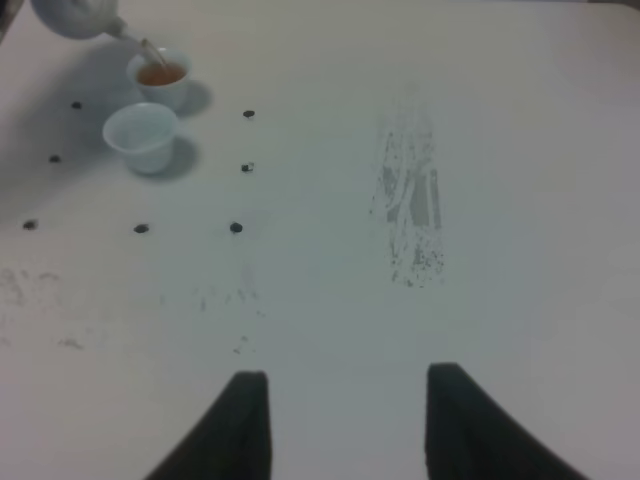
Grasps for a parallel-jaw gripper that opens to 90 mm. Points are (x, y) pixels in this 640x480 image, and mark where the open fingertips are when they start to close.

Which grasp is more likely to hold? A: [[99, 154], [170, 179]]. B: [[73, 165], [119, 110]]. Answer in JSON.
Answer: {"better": "A", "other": "misses"}

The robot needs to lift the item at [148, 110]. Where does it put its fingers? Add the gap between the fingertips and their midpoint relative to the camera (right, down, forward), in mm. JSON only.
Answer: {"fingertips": [[99, 164], [196, 140]], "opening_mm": 80, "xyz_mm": [-145, -74, 510]}

